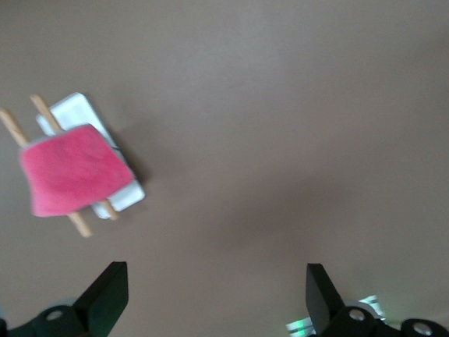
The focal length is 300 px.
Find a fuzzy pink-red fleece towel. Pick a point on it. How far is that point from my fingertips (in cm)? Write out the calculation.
Where the fingertips would meet: pixel (218, 267), depth ~ 16.4 cm
Fuzzy pink-red fleece towel: pixel (73, 169), depth ~ 49.2 cm
Forward = object depth - fingertip depth = 49.2 - 16.4 = 32.8 cm
Right of the fingertips ~ -25.9 cm
Down from the fingertips ~ -3.5 cm
Total distance = sqrt(forward**2 + right**2 + down**2) = sqrt(32.8**2 + (-25.9)**2 + (-3.5)**2) = 41.9 cm
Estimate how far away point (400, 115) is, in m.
0.585
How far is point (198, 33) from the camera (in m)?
0.567
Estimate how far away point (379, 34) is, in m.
0.562
